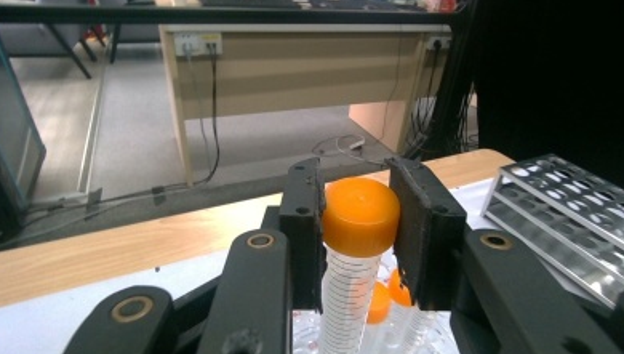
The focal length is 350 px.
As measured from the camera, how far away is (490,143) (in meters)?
1.403

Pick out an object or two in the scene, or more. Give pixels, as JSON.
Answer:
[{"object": "clear graduated tube", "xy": [360, 217]}]

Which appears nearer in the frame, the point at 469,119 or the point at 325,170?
the point at 469,119

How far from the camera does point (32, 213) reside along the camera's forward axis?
1.380 metres

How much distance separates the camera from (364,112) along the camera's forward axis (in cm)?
224.2

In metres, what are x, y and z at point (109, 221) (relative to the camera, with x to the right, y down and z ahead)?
(-0.792, 0.176, 1.370)

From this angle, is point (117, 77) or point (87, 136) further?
point (117, 77)

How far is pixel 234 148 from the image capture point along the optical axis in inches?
76.67

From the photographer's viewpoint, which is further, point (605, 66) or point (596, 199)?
point (605, 66)

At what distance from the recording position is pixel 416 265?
0.273 feet

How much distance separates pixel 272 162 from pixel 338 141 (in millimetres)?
467

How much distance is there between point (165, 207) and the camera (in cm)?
146.6

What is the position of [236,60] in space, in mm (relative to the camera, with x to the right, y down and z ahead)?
(-299, -460, 1383)

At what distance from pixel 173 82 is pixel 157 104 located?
1.207 m

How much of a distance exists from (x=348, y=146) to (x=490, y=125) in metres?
0.832

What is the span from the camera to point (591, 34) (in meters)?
0.944

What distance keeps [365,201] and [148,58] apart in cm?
381.6

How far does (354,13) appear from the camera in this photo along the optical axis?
129.9 centimetres
